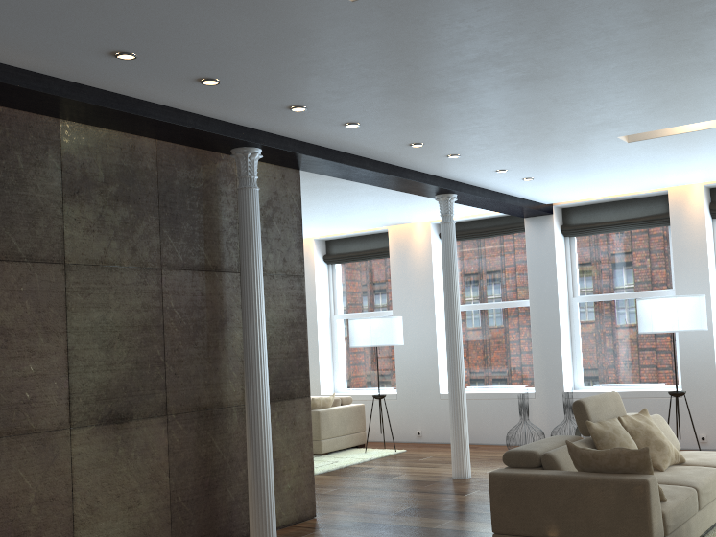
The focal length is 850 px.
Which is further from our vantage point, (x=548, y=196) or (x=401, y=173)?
(x=548, y=196)

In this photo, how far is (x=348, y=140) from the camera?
666 cm

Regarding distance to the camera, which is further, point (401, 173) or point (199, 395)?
point (401, 173)

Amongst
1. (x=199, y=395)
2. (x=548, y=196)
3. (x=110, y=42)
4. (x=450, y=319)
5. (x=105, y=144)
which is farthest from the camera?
(x=548, y=196)

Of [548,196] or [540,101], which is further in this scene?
[548,196]

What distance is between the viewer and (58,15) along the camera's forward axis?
4026mm

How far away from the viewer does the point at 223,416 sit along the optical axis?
6.27 meters

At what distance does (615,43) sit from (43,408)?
389 cm

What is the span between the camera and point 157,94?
5.28 metres

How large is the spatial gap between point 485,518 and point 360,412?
497 cm

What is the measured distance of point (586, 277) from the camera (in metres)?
10.6

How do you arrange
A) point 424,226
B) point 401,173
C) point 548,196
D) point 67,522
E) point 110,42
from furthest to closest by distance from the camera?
point 424,226
point 548,196
point 401,173
point 67,522
point 110,42

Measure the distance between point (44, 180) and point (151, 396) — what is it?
5.09 ft

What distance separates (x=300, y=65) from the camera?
4.84 m

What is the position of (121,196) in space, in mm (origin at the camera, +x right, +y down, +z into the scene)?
(-1552, -474, 5723)

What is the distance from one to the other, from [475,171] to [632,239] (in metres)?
3.20

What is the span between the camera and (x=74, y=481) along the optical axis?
17.1ft

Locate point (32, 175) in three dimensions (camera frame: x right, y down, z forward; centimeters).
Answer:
(-193, -55, 521)

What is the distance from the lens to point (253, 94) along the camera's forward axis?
5355 mm

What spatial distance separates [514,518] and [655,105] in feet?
10.0

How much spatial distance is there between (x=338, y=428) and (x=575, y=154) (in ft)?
16.9

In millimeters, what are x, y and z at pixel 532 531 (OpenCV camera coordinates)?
(1038, 1571, 4976)

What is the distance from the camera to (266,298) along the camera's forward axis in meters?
6.76
